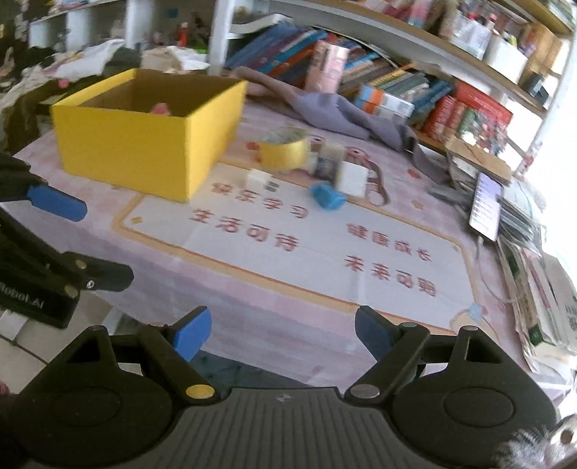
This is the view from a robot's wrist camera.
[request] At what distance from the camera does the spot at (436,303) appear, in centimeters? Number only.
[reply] 32.0
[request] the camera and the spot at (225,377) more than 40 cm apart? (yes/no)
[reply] yes
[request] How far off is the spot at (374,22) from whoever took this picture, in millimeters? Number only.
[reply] 566
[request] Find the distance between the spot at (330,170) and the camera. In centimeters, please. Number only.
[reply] 43.8
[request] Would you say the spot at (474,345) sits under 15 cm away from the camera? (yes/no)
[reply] yes
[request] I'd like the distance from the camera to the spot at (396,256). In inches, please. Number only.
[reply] 14.3
